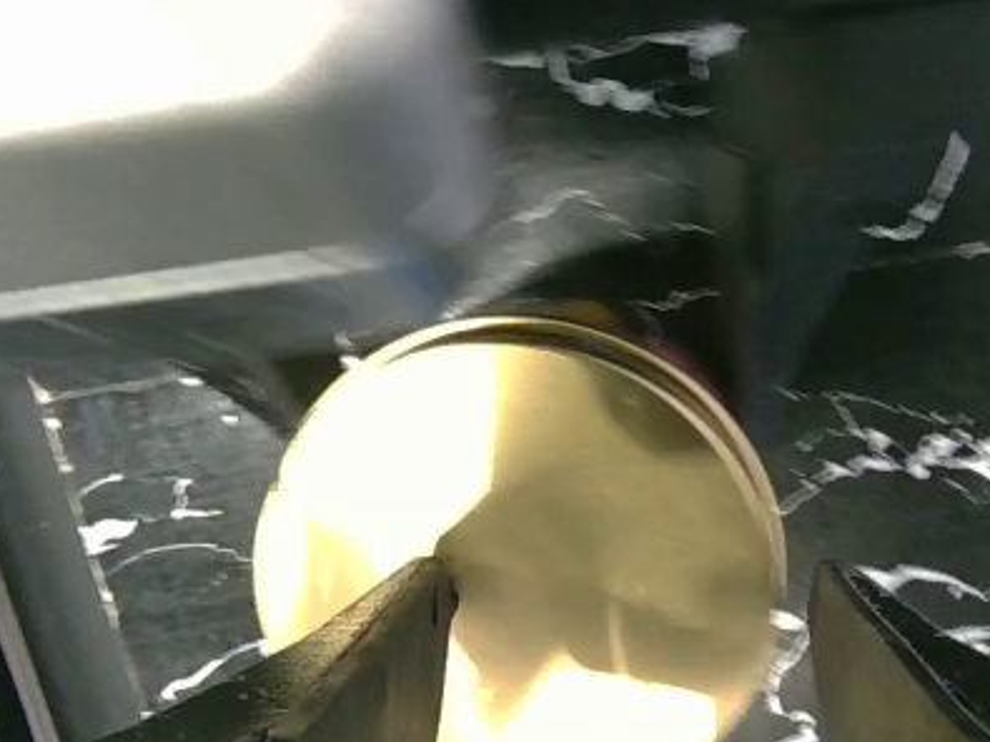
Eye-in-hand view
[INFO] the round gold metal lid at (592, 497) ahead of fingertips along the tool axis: 0.9 cm.
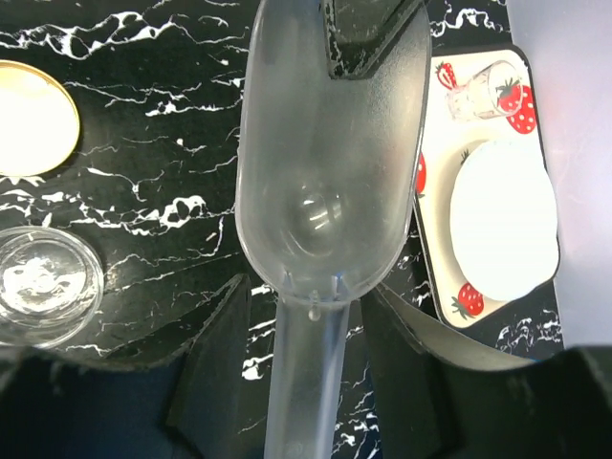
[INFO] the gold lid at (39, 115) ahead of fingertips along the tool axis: 17.8 cm.
